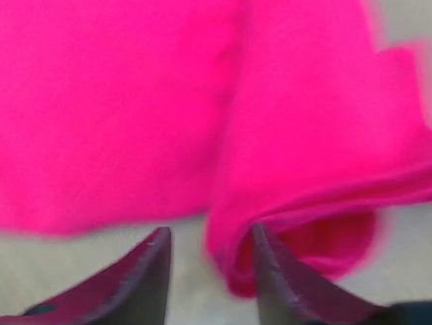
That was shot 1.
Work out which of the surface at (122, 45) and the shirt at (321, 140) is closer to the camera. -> shirt at (321, 140)
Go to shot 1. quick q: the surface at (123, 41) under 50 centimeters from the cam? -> yes
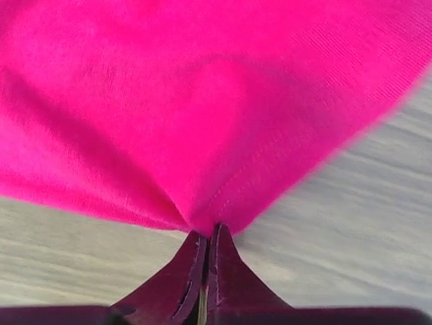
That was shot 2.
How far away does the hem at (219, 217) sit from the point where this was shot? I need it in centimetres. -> 14.2
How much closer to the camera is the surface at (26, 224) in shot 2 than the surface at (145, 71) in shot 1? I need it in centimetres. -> 8.8
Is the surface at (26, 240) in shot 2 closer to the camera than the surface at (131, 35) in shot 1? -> yes
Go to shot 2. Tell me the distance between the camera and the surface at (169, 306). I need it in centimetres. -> 7.4
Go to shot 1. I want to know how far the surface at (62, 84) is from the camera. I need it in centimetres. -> 24.6
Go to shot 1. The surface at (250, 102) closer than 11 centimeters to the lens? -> no
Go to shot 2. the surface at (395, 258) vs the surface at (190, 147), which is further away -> surface at (395, 258)
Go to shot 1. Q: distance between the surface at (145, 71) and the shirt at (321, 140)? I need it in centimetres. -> 11.6
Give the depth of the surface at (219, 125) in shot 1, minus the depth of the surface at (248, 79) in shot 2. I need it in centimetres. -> 12.2
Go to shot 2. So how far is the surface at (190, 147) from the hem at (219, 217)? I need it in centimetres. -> 3.0
